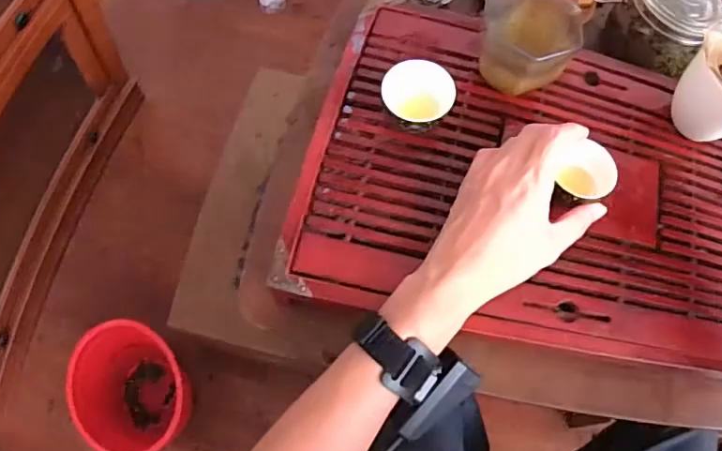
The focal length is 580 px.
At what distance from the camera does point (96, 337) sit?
0.850 meters

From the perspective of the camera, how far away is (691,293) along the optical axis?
0.401 meters

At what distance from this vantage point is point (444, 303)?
1.168 ft

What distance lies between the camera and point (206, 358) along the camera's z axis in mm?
1030

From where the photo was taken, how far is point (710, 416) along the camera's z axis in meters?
0.406

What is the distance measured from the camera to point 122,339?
0.867 meters

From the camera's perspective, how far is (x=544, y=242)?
372 millimetres

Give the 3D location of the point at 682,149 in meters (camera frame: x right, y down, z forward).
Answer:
(0.283, -0.071, 0.455)

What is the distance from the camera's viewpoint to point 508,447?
0.982 meters

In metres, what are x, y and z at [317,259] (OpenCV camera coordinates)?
(-0.031, 0.024, 0.413)

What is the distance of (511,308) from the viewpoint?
395 mm

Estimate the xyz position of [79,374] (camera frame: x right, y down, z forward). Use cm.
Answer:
(-48.1, 22.9, 85.1)
